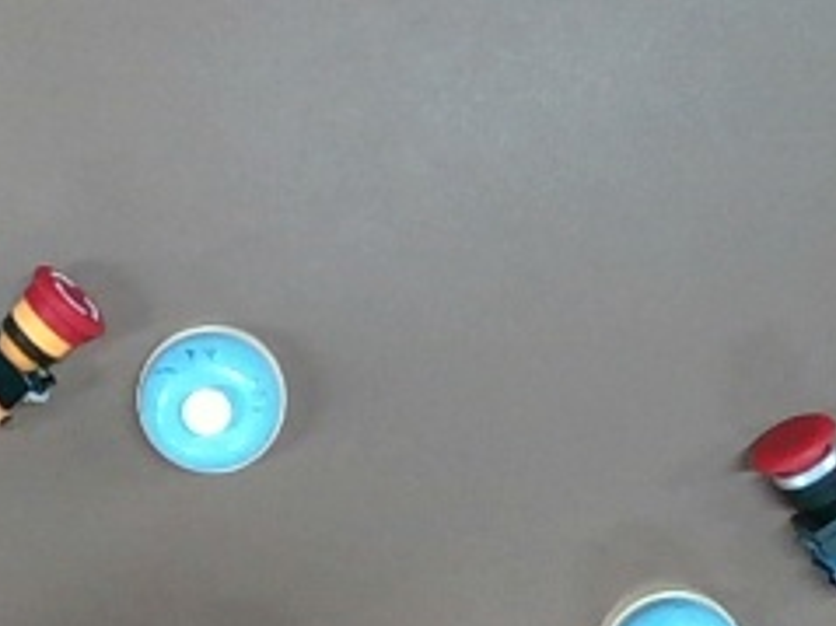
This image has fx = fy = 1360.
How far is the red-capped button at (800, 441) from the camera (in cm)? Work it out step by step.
Physical size ≈ 3.7 cm
Edge pixels: (759, 470), (834, 419)
Size in pixels = sqrt((834 - 759)^2 + (470 - 419)^2) = 91 px
Distance from the camera = focal length * physical size / size in pixels = 1360 * 3.7 / 91 = 55.3 cm
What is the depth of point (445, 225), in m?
0.577
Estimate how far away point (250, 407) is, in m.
0.555
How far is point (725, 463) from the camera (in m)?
0.592
